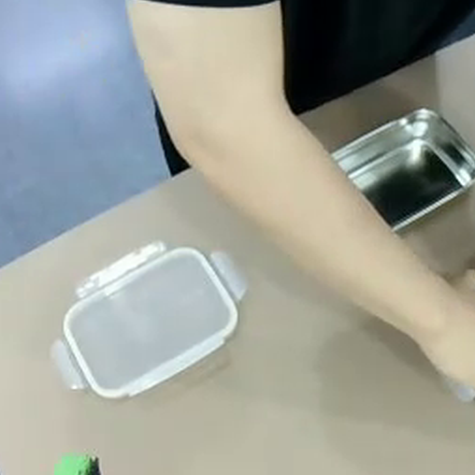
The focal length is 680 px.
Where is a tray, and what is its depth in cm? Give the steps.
Position in the image: (412, 165)
Endpoints: (386, 124), (437, 207)
Span in pixels = √((437 - 386)² + (207 - 124)²) = 97 px
True span ≈ 12.2 cm
Depth = focal length × true span / span in pixels = 680 × 12.2 / 97 = 85.5 cm
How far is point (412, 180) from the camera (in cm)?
85.4
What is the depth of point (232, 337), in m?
0.762
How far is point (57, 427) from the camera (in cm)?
71.7
